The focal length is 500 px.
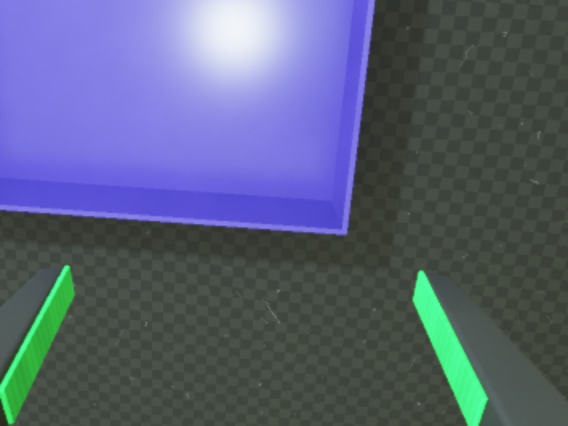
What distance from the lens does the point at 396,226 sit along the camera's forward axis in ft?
1.392

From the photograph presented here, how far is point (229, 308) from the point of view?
44.7cm

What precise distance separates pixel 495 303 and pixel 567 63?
0.200 metres

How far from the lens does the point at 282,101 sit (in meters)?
0.385

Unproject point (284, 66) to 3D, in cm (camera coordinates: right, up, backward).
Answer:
(-0.1, 11.1, -37.6)

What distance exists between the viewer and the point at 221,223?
0.349 meters

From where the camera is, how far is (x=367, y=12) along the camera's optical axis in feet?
1.003

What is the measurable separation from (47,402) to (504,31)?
0.513 meters

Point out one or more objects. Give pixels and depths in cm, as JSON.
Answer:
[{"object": "bin", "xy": [128, 2], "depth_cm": 35.7}]

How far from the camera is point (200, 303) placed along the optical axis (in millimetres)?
445

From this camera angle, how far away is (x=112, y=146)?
39.3 cm

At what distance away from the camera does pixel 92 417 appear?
1.591 feet

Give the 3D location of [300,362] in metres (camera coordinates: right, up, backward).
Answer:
(0.013, -0.135, -0.467)
